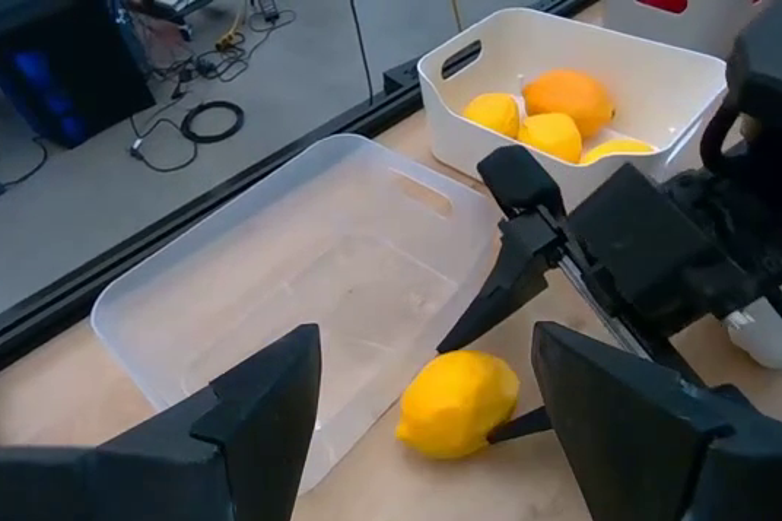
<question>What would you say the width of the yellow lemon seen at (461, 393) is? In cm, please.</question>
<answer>4.7 centimeters</answer>
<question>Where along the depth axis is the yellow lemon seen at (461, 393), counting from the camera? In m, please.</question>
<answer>0.236 meters</answer>
